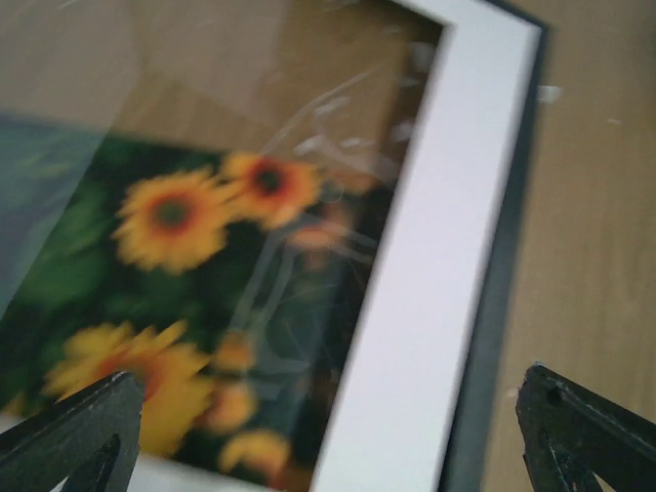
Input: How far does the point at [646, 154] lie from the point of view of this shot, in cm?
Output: About 29 cm.
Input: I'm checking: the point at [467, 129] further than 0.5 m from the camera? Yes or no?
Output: no
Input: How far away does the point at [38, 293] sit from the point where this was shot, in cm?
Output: The point at [38, 293] sits about 17 cm away.
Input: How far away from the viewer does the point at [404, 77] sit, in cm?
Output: 25 cm.
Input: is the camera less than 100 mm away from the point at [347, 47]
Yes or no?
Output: no
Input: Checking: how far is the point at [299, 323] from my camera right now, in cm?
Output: It's 19 cm away.
